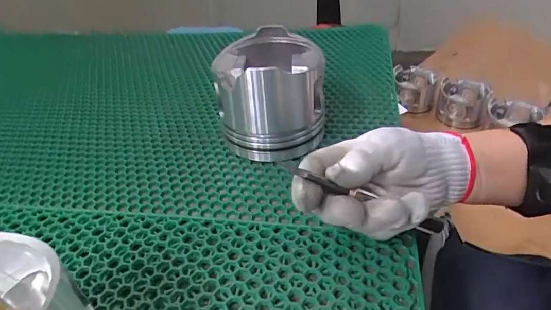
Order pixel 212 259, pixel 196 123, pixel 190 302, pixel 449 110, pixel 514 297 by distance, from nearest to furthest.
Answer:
pixel 190 302 → pixel 212 259 → pixel 196 123 → pixel 514 297 → pixel 449 110

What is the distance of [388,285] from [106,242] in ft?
0.746

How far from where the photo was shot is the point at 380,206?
0.262m

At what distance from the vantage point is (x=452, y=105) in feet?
3.013

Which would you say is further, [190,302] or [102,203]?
[102,203]

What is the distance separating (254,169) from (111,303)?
0.177 metres

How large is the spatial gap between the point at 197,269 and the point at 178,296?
25mm

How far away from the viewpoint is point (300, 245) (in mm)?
314

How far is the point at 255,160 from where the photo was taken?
0.402 m

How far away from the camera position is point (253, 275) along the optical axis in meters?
0.297

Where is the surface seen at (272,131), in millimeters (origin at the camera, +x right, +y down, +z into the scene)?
(-3, -23, 383)

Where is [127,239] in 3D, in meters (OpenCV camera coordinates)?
(-0.124, 0.071, 0.330)

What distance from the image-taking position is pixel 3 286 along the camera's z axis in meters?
0.200

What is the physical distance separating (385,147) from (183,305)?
7.25 inches

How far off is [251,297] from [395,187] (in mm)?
137

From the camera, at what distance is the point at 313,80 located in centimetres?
37.8

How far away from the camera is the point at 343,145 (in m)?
0.307

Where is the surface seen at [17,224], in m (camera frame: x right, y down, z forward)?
(-0.231, 0.062, 0.352)

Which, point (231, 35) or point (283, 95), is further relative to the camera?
point (231, 35)

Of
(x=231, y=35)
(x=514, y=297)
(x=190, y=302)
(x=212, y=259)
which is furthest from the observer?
(x=231, y=35)

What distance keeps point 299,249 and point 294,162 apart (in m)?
0.112

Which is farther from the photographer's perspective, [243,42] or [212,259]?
[243,42]

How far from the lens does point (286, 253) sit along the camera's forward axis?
0.311 m
